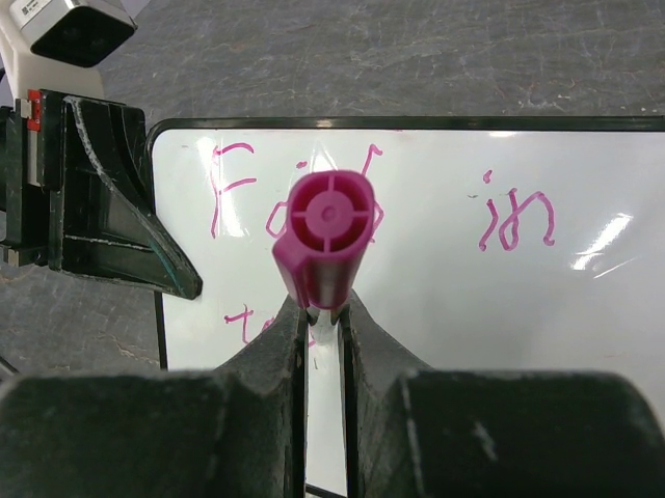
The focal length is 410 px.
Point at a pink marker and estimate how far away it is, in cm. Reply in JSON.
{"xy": [322, 246], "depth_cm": 6.3}
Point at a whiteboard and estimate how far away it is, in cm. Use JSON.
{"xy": [513, 256], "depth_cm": 17.0}
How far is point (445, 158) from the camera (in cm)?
17.3
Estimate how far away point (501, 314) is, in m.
0.176
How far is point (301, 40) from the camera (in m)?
0.489
